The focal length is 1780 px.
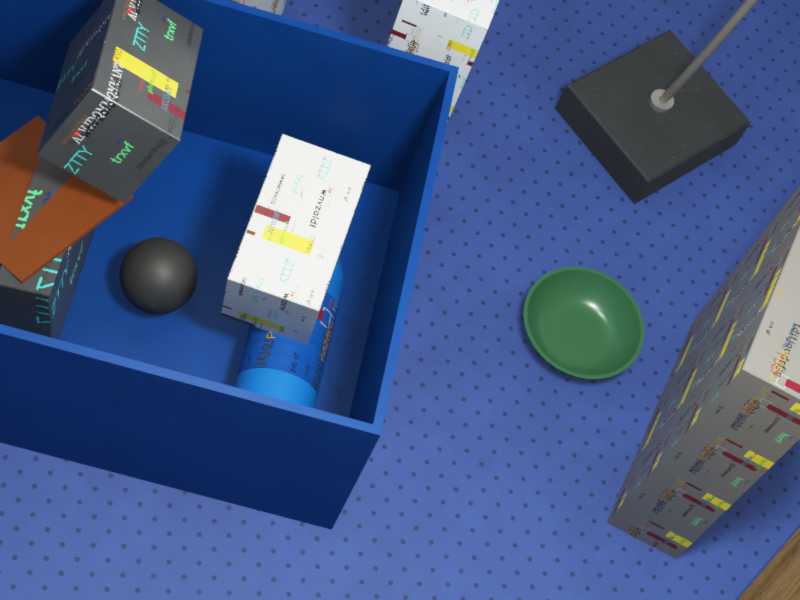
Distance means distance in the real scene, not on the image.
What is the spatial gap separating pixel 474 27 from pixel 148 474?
0.393 meters

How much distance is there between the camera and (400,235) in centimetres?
130.9

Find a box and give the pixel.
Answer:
[122,95]

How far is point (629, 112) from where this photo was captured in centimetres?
146.6

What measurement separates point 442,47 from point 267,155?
188mm

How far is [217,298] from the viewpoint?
4.406 feet

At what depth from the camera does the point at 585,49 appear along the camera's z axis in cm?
153.7

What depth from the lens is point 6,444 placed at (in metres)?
1.256

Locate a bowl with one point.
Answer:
(583, 323)

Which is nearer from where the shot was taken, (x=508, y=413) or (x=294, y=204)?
(x=294, y=204)

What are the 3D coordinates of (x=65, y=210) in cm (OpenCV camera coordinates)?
(-23.3, -6.2, 124.0)

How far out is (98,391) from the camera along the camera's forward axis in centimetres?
115.5

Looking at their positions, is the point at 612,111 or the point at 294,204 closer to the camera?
the point at 294,204

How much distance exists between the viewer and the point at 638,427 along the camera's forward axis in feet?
4.505

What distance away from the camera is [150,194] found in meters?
1.372

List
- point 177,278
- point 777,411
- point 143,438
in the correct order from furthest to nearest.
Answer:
1. point 177,278
2. point 143,438
3. point 777,411

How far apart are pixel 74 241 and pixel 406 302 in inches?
9.32

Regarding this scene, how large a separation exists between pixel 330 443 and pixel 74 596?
0.708 feet

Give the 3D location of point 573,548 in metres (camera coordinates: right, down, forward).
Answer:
(0.128, 0.183, 1.313)
